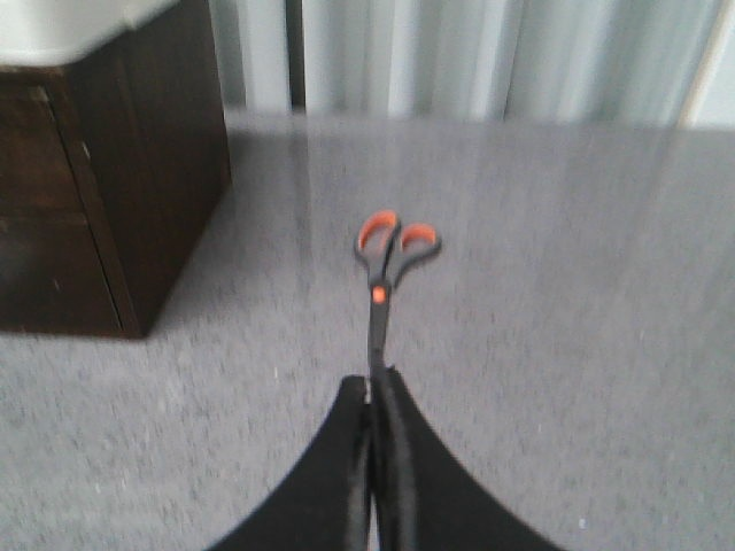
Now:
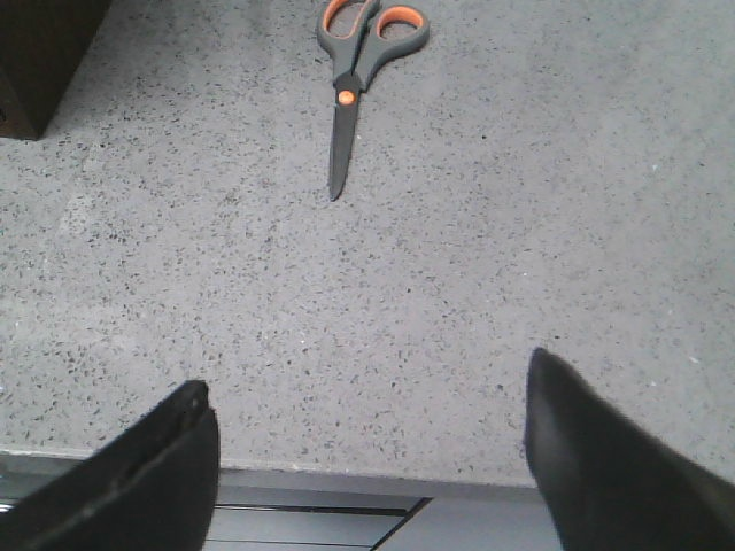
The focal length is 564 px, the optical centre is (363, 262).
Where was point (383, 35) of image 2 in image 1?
[405, 247]
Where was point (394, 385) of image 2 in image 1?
hidden
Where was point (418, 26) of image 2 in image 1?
[432, 240]
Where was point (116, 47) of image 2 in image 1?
[203, 270]
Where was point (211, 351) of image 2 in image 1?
hidden
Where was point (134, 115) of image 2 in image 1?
[216, 318]
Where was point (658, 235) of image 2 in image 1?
[653, 391]
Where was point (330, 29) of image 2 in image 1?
[364, 246]
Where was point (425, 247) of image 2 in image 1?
[451, 409]
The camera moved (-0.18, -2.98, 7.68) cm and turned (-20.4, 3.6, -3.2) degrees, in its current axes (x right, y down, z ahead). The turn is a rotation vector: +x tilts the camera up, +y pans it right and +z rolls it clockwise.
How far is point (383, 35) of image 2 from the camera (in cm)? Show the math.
Match in image 1: (405, 247)
Lens distortion: small
With the camera's turn undone = (405, 247) rotated by (20.4, -3.6, 3.2) degrees = (378, 37)
Disparity in x = 378 - 383 = -5 px, too small to triangulate
Depth ≈ 41.4 cm
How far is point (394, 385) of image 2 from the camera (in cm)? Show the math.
Match in image 1: hidden, so can't triangulate
Depth ≈ 27.5 cm
